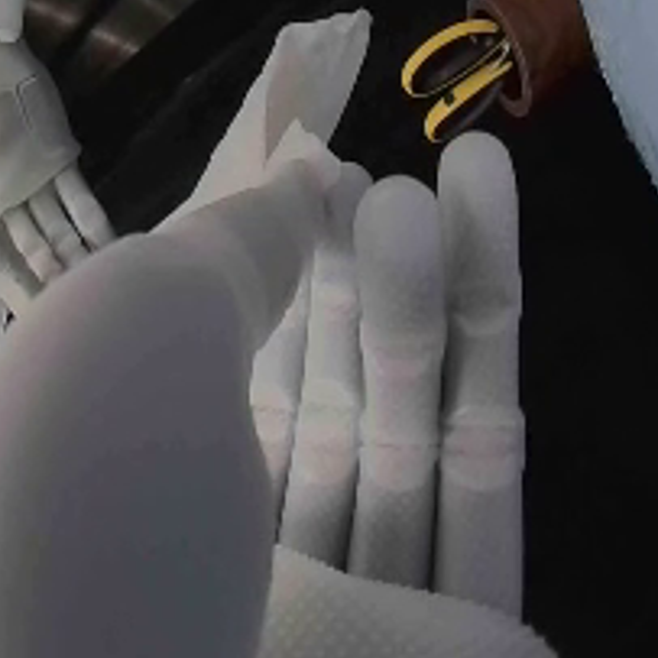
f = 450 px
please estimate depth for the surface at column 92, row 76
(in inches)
~40.5 inches
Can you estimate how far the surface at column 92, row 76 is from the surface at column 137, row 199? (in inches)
~13.5 inches
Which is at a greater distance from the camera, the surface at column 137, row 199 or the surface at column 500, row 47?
the surface at column 137, row 199
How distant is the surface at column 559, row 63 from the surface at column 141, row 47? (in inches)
~43.0 inches
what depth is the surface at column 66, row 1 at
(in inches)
~33.8 inches
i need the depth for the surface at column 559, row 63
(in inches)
~11.1 inches
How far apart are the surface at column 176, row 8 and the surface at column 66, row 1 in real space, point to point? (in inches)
~11.4 inches
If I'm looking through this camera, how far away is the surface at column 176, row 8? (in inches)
~38.5 inches
